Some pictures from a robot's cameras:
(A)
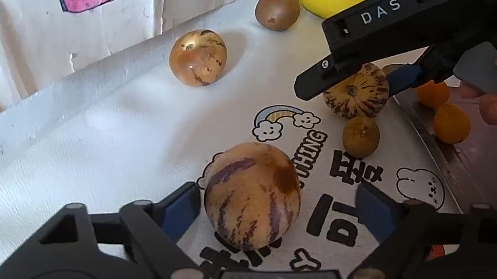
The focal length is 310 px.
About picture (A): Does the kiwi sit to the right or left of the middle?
Right.
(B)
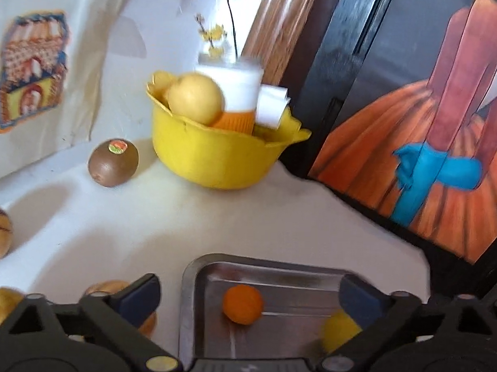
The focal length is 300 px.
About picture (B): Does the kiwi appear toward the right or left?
Left.
